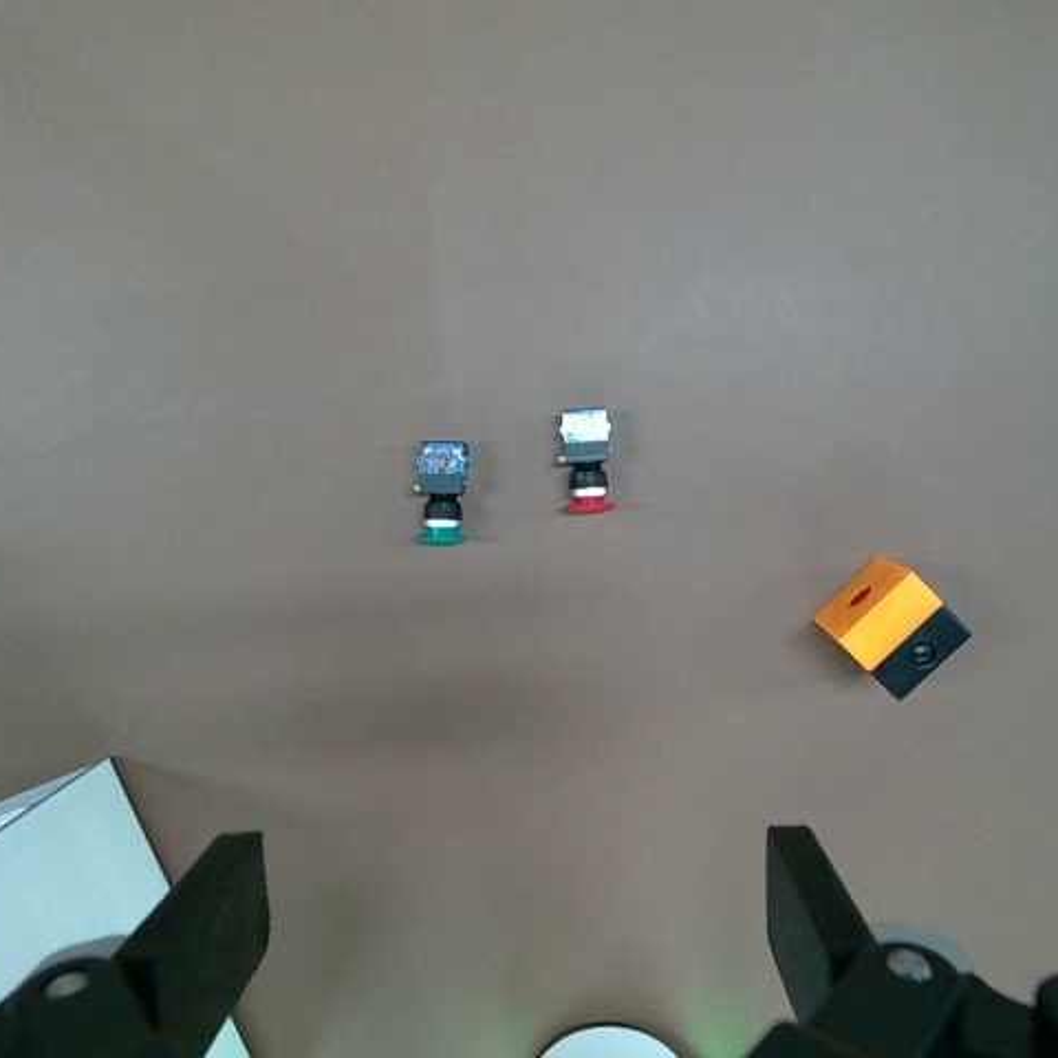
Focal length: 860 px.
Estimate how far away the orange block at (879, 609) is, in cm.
60.5
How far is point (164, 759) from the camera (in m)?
0.704
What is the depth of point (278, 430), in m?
0.672
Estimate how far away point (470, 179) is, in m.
0.644
